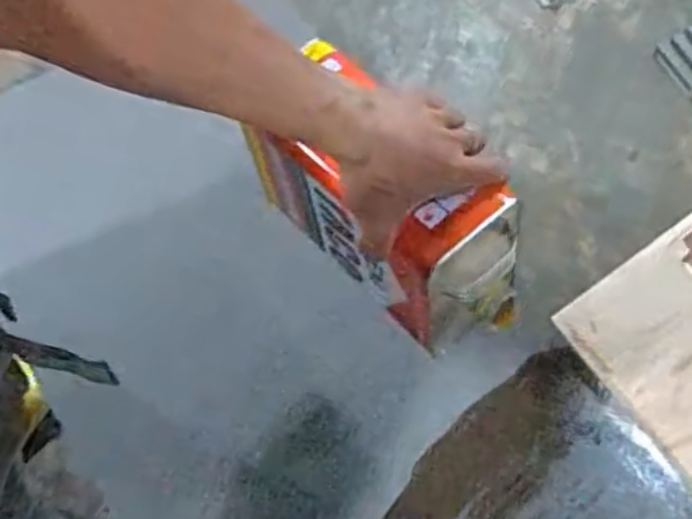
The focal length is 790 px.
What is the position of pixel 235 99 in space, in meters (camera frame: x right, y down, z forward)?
(-0.059, -0.087, 0.445)

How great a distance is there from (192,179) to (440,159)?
0.540m

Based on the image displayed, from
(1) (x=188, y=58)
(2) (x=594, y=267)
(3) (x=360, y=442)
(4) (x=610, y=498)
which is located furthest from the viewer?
(2) (x=594, y=267)

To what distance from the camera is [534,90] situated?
1.626m

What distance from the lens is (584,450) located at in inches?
34.10

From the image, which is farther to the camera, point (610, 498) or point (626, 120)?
point (626, 120)

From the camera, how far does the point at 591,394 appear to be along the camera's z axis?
2.899 ft

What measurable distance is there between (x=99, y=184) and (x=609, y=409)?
68.9cm

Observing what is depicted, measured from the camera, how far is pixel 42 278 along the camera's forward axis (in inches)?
39.87

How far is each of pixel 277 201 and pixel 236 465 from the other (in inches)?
13.30

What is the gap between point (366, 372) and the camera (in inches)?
37.69

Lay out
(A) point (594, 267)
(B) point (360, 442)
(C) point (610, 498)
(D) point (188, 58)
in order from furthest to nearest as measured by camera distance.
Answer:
(A) point (594, 267), (B) point (360, 442), (C) point (610, 498), (D) point (188, 58)

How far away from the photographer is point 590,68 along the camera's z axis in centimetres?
162.3

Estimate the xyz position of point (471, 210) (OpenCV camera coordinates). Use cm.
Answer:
(9.6, -3.7, 60.1)

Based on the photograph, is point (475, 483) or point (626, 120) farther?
point (626, 120)

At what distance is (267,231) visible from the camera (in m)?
1.025

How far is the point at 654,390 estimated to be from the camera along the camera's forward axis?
958mm

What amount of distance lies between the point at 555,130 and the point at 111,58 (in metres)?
1.323

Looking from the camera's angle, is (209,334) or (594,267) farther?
(594,267)

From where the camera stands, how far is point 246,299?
1.003 m

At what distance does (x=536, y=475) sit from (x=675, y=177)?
866 millimetres

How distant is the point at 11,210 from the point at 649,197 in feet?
3.635

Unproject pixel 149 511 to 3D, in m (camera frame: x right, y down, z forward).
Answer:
(-0.213, 0.276, 0.896)
